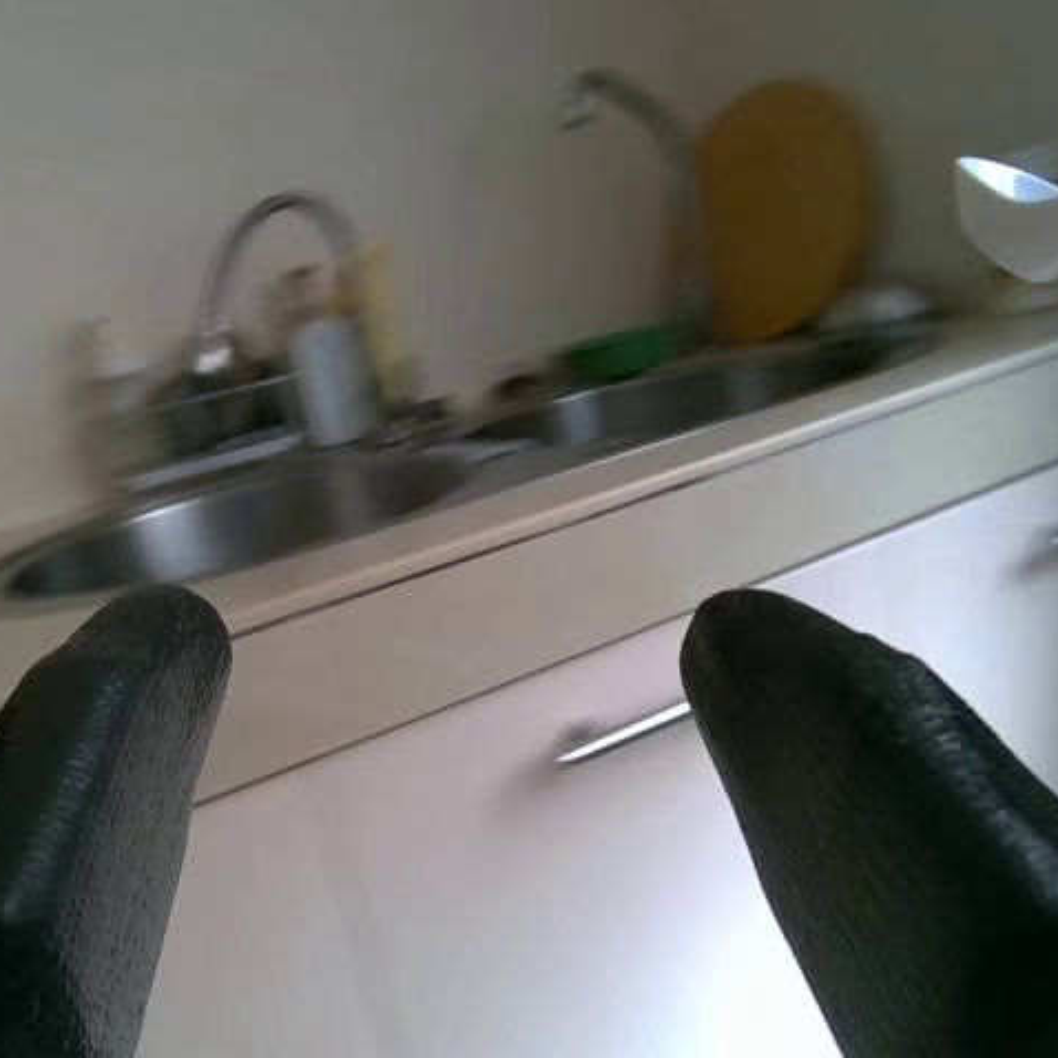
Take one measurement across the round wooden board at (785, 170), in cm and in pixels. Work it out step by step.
True size ≈ 27.1 cm
Opposite edges: (777, 80), (801, 325)
Size in the image = √((801 - 777)² + (325 - 80)²) = 246 px
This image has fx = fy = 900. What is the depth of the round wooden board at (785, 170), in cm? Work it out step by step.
Distance = focal length × true size / size in the image = 900 × 27.1 / 246 = 99.1 cm
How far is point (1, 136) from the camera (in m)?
0.855
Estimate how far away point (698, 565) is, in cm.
50.9
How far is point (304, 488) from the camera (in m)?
0.886
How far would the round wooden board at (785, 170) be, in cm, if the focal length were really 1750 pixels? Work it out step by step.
Distance = focal length × true size / size in the image = 1750 × 27.1 / 246 = 192.8 cm
